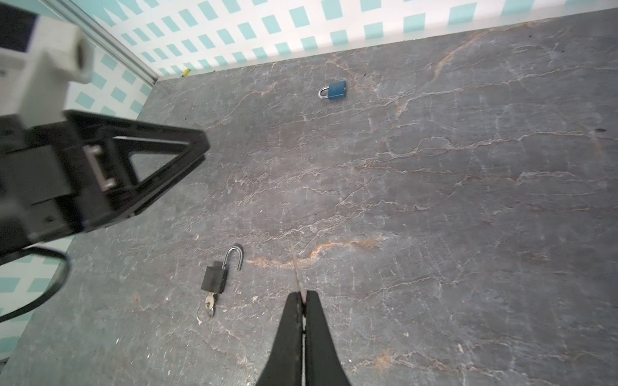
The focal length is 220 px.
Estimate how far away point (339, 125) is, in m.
0.309
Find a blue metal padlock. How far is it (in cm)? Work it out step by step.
Pixel: (335, 89)
Endpoints: (318, 95), (346, 88)
Span in pixels = √((346 - 318)² + (95 - 88)²) = 29 px
True span ≈ 4.6 cm
Distance from the camera = focal length × true span / span in pixels = 220 × 4.6 / 29 = 34.9 cm
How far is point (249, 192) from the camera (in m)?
0.332
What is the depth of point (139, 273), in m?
0.368
